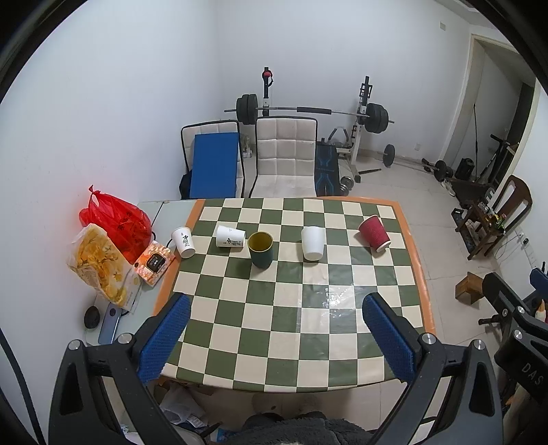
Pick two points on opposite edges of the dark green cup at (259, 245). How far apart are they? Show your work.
True span ≈ 11.1 cm
Endpoints: (259, 231), (261, 268)
Apparent span = √((261 − 259)² + (268 − 231)²) = 37 px
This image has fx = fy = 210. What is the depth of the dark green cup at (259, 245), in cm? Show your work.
Depth = focal length × true span ÷ apparent span = 210 × 11.1 ÷ 37 = 63.0 cm
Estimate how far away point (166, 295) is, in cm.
57.6
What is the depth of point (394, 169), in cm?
229.9
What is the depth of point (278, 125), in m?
1.21
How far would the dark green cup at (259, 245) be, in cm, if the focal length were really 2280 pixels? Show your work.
Depth = focal length × true span ÷ apparent span = 2280 × 11.1 ÷ 37 = 684.0 cm
